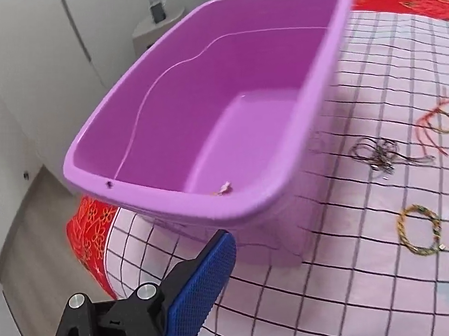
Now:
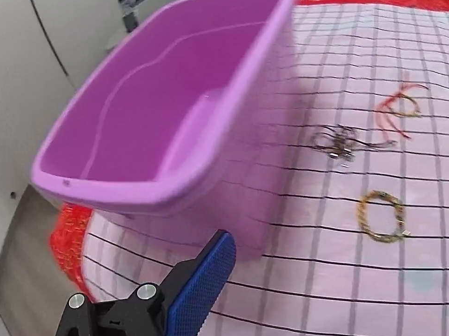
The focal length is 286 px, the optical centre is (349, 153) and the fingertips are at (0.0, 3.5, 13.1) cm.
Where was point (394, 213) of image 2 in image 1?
[432, 227]
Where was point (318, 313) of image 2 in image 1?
[355, 321]
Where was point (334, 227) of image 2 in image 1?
[374, 238]
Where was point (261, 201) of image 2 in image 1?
[305, 209]
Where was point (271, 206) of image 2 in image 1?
[313, 214]
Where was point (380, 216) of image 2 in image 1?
[419, 230]
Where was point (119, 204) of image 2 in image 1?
[171, 214]
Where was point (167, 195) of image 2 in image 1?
[245, 210]
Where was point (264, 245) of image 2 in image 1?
[305, 252]
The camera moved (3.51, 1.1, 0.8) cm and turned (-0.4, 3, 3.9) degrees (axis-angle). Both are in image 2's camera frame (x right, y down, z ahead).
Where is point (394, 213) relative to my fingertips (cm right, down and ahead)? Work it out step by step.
In image 1: (432, 227)
Lens distortion: too large to triangulate
Depth ≈ 32.4 cm
Right of the camera ≈ 5.3 cm
Down from the camera ≈ 6.9 cm
From the fingertips = (right, down, depth) - fingertips = (5.3, 6.9, 32.4) - (0.0, 3.5, 13.1) = (5.3, 3.4, 19.3) cm
If I closed now, would that point be between the fingertips? no
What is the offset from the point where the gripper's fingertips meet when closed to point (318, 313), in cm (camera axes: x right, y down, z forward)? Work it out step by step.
In image 1: (355, 321)
Lens distortion: too large to triangulate
Depth ≈ 25.3 cm
Right of the camera ≈ -3.1 cm
Down from the camera ≈ 16.1 cm
From the fingertips = (right, down, depth) - fingertips = (-3.1, 16.1, 25.3) - (0.0, 3.5, 13.1) = (-3.1, 12.6, 12.2) cm
If I closed now, would that point be between the fingertips? no
